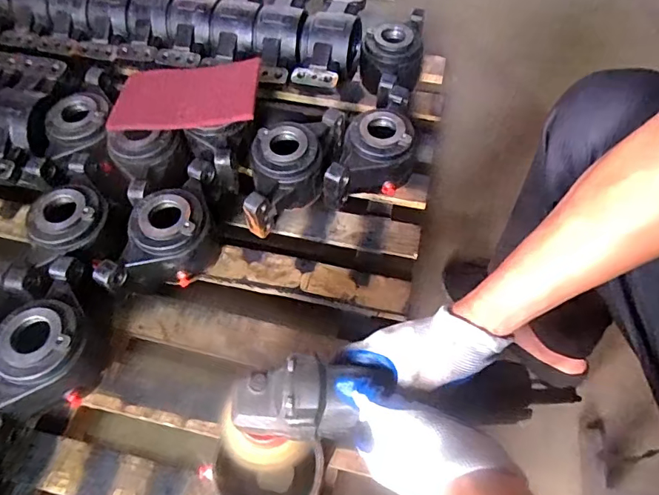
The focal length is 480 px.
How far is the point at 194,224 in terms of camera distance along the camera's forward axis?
0.65 metres

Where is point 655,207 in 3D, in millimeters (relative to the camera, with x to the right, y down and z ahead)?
(223, -28, 327)

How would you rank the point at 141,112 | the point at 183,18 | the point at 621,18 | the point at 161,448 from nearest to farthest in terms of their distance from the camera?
the point at 161,448
the point at 141,112
the point at 183,18
the point at 621,18

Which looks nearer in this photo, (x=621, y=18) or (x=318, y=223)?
(x=318, y=223)

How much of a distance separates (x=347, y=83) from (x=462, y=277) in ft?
1.34

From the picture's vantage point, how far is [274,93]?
0.93m

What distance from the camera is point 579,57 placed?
118.8 centimetres

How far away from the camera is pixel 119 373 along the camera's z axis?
635mm

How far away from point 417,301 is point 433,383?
1.379ft

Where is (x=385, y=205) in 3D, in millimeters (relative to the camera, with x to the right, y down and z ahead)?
(93, -70, 797)

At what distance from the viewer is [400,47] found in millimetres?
840

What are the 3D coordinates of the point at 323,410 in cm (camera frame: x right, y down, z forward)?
(-0.5, 14.2, 41.5)

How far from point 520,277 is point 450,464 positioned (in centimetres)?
15.4

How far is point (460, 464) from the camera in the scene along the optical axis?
0.31m

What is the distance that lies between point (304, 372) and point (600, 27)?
1.20 metres

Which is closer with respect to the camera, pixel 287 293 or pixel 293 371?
pixel 293 371

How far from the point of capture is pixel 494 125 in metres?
0.99

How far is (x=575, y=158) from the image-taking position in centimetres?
39.9

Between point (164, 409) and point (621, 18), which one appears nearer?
point (164, 409)

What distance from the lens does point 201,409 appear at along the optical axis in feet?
2.02

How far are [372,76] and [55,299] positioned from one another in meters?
0.72

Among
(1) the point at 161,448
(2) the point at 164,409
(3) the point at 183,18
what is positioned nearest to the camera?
(2) the point at 164,409

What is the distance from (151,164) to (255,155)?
0.543 ft
